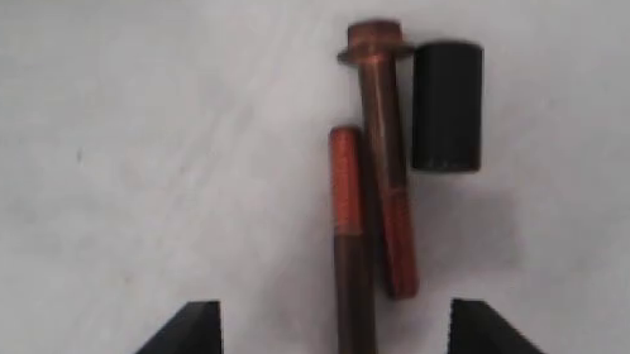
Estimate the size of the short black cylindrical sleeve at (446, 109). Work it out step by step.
True size ≈ 3.3 cm
Endpoints: (445, 173), (449, 41)
Size in the image = √((449 − 445)² + (173 − 41)²) = 132 px
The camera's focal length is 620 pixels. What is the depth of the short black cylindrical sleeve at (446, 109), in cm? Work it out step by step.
Depth = focal length × true size / size in the image = 620 × 3.3 / 132 = 15.5 cm
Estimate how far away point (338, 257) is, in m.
0.158
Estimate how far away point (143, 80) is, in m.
0.169
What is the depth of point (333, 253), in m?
0.169
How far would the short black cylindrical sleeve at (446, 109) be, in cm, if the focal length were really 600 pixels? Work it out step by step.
Depth = focal length × true size / size in the image = 600 × 3.3 / 132 = 15.0 cm
